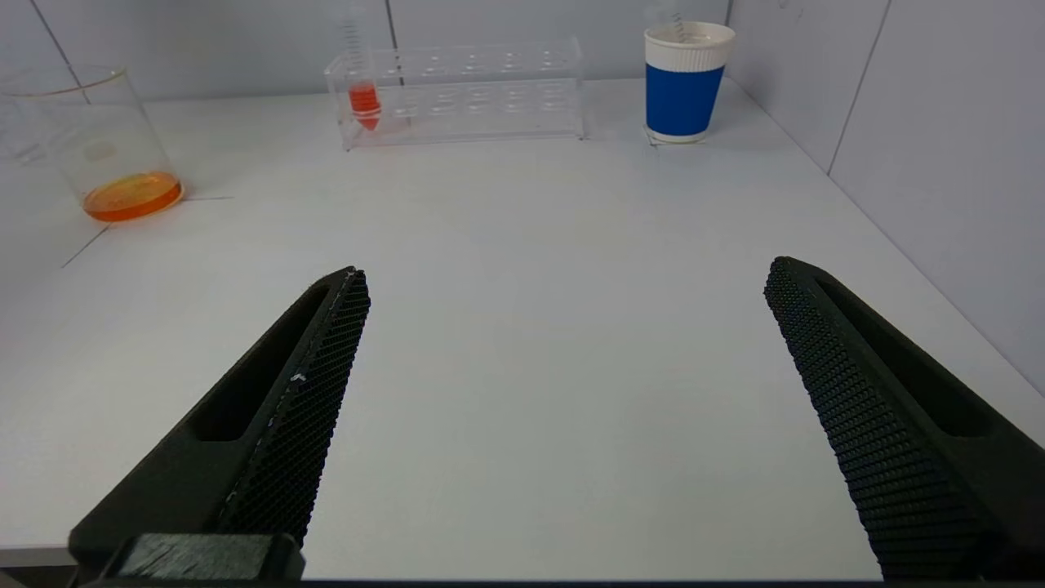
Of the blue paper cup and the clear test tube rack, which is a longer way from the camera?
clear test tube rack
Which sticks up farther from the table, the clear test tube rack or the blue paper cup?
blue paper cup
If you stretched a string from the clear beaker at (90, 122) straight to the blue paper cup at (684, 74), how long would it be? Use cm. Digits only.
46.6
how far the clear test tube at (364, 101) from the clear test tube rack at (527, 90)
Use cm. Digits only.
17.5
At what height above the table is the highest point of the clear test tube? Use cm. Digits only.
7.1
